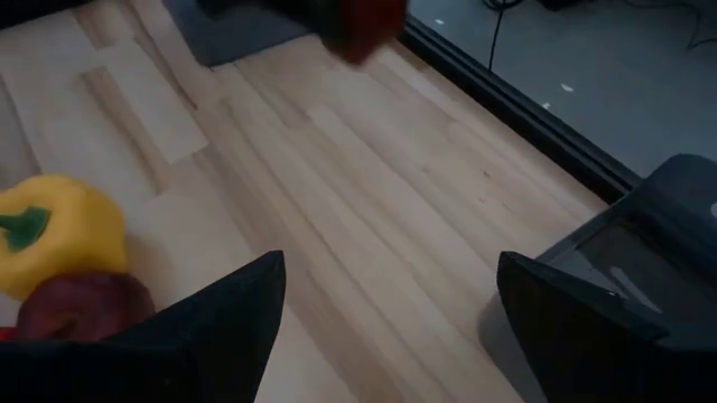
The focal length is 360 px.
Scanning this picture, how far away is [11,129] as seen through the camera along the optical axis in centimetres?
34.9

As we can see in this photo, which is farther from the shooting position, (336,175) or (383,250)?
(336,175)

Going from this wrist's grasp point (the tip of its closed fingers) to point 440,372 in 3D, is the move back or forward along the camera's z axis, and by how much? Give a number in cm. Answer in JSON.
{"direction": "forward", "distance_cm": 14.0}

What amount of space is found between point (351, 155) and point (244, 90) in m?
0.14

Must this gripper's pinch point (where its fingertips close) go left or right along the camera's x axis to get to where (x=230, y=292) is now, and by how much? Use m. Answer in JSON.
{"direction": "left", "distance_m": 0.038}

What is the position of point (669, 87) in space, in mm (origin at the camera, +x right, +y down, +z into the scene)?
(1405, -529, 1648)

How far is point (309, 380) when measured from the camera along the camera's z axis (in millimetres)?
244

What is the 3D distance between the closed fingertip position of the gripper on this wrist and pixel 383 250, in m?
0.19

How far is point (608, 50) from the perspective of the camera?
1.77 metres

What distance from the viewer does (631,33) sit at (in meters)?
1.85

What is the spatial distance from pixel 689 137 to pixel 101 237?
199.7 cm

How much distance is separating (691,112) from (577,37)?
61.6cm

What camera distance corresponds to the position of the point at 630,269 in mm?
292

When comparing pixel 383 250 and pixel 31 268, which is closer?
pixel 31 268

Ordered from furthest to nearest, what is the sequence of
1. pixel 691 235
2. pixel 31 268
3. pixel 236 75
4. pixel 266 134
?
pixel 236 75, pixel 266 134, pixel 691 235, pixel 31 268

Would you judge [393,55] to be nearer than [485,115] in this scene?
No

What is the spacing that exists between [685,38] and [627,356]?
2.54 m

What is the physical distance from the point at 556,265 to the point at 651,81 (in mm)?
1916

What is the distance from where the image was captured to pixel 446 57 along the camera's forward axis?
39.6 cm

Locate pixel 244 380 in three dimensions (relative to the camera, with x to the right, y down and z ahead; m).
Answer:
(-0.025, 0.038, 0.077)

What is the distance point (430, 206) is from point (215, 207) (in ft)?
0.61

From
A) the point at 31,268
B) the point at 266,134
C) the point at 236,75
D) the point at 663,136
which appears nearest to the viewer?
the point at 31,268

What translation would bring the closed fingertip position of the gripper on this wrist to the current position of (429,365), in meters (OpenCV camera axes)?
(0.037, 0.093, 0.142)

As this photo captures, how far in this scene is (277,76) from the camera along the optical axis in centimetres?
39.9

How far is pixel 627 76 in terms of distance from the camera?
167.8cm

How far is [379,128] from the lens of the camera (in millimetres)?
364

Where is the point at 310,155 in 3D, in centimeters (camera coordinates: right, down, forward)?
(-4.7, -4.6, 34.4)
